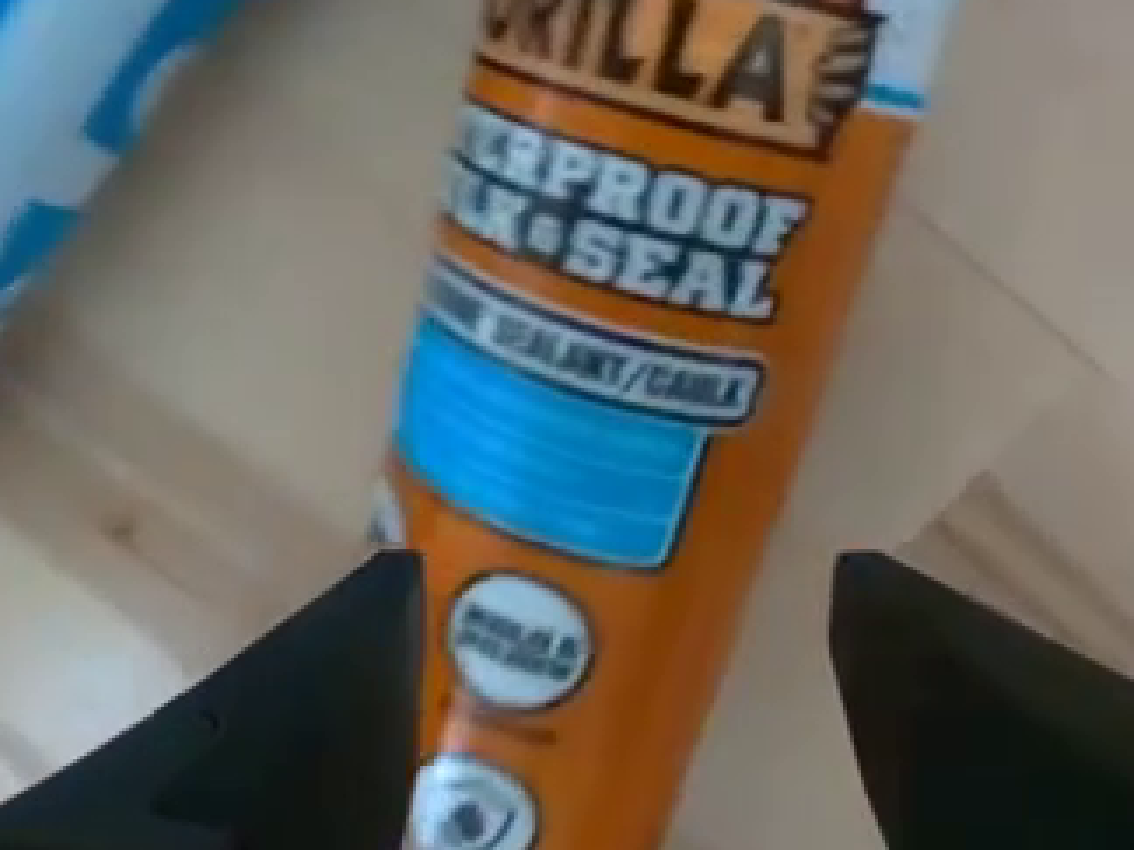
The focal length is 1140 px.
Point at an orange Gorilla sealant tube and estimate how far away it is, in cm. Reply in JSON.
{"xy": [603, 358], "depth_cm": 11.4}
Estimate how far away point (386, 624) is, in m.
0.088
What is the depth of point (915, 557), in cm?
16.5
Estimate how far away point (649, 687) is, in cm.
13.0
